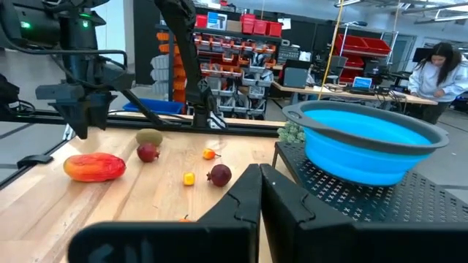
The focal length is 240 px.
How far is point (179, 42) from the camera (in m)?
0.640
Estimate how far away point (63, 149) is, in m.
0.609
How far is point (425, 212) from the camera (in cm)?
28.6
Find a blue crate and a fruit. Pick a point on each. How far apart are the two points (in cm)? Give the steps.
Blue crate: pixel (164, 106), depth ≈ 256.7 cm
Fruit: pixel (98, 166), depth ≈ 48.2 cm
Gap across the image ≈ 60.6 cm
Depth gap = 256.7 - 48.2 = 208.5 cm
Distance = √(gap across the image² + depth gap²) = √(60.6² + 208.5²) = 217.1 cm
